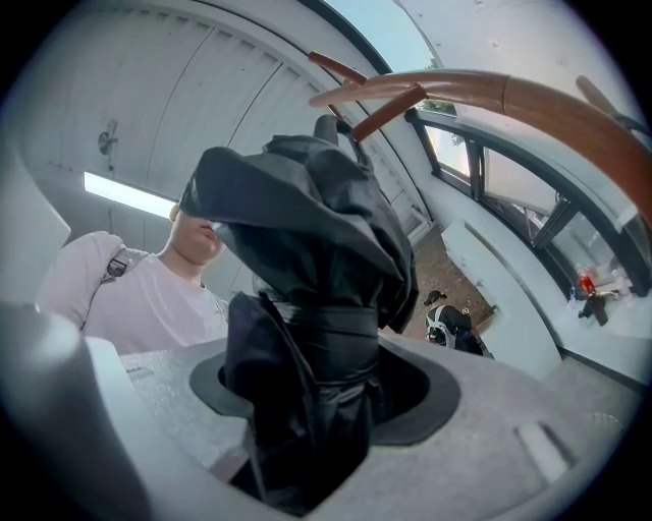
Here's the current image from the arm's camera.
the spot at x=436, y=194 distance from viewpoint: 65.6 inches.
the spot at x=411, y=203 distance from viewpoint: 97.7 inches.
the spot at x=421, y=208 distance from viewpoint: 92.9 inches.
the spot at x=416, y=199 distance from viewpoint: 85.8 inches.
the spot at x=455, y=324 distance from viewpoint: 52.1 inches.
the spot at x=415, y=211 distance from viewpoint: 100.3 inches.
